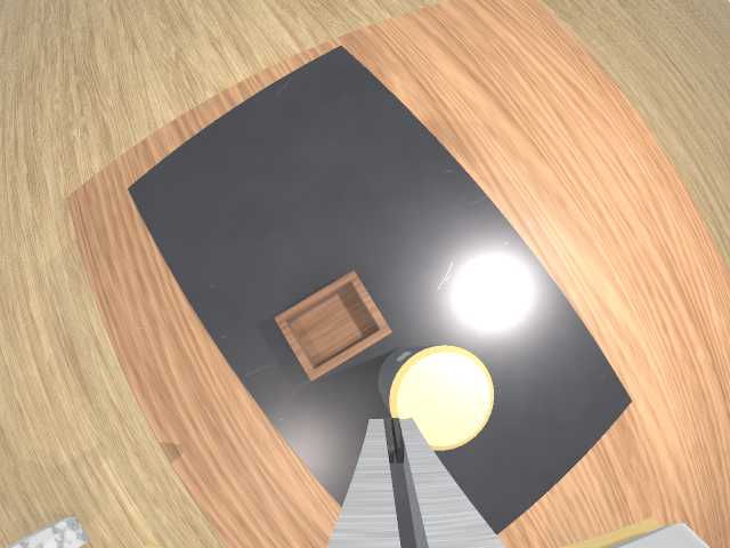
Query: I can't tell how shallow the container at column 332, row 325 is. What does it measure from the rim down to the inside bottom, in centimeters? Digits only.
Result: 2.4
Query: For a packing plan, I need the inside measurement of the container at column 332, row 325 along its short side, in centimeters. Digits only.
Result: 4.7
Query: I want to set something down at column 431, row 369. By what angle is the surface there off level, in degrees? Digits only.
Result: 0
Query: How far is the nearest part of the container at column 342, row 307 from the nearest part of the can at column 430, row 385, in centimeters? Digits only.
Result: 1.6
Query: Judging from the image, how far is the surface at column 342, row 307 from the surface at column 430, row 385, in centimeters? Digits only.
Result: 14.0
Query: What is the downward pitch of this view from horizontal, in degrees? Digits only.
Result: 80
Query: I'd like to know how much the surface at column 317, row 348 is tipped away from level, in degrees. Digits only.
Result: 0
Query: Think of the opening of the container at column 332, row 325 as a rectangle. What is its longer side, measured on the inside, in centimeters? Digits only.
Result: 6.5
